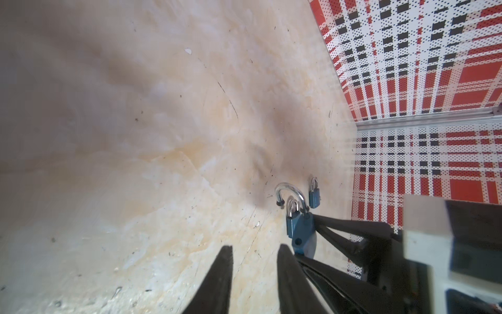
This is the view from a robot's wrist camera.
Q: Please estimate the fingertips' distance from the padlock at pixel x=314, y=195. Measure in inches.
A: roughly 13.1 inches
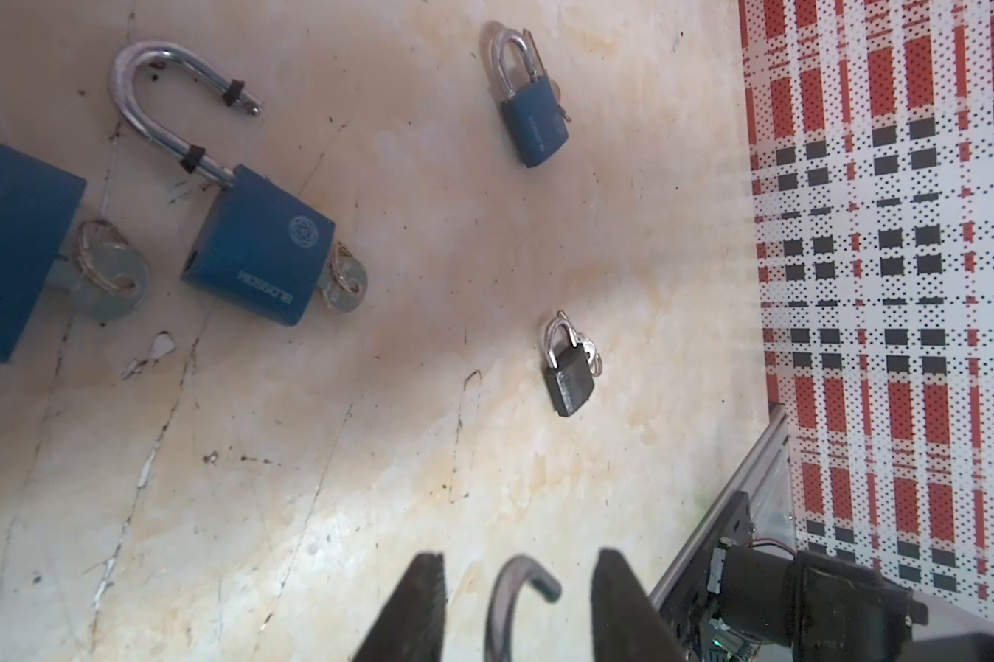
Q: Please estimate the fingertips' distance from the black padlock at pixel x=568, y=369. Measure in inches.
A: roughly 7.6 inches
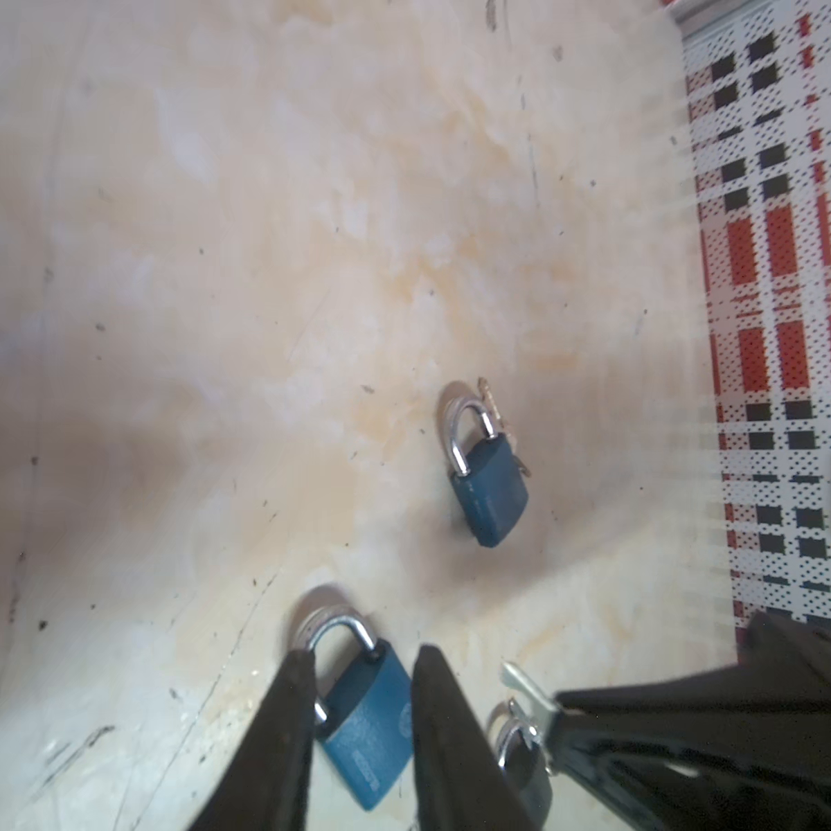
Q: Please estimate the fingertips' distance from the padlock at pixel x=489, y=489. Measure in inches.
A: roughly 5.1 inches
